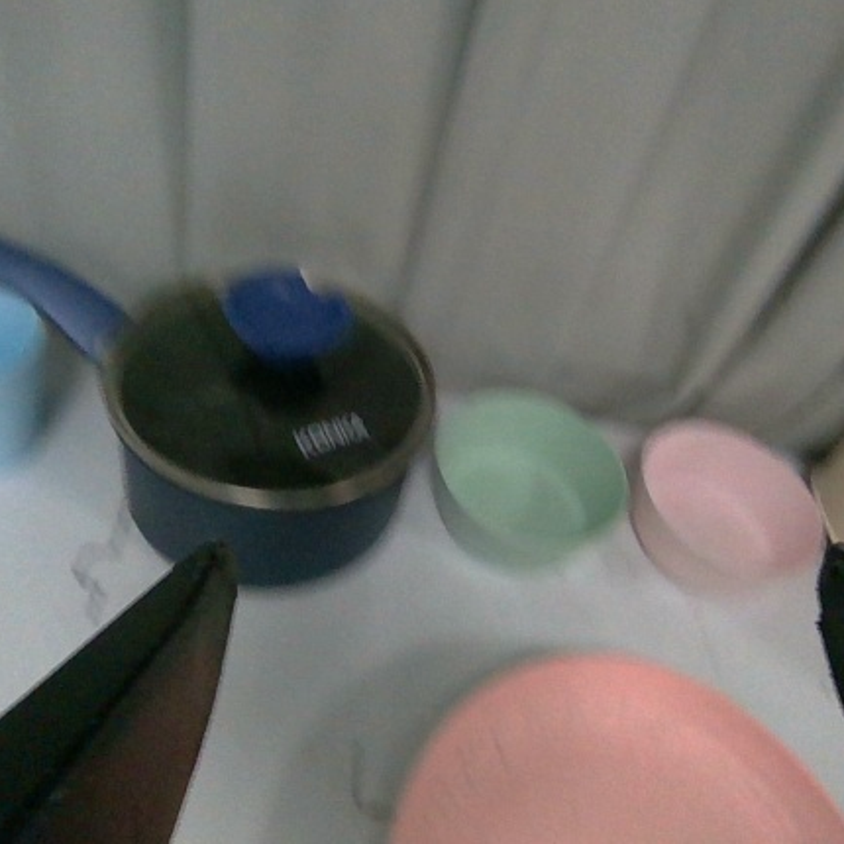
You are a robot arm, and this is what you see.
how far in front of the tool tip is the pink plate at (580, 746), along the approach
Use cm.
Answer: 16.5
What's the horizontal offset of the pink plate at (580, 746) from the tool tip in this view (cm)? Positive means right.
Answer: 6.2
In the gripper's own coordinates, how far up or down is the pink plate at (580, 746) from its approach axis (cm)? Count down as positive.
Answer: 27.6
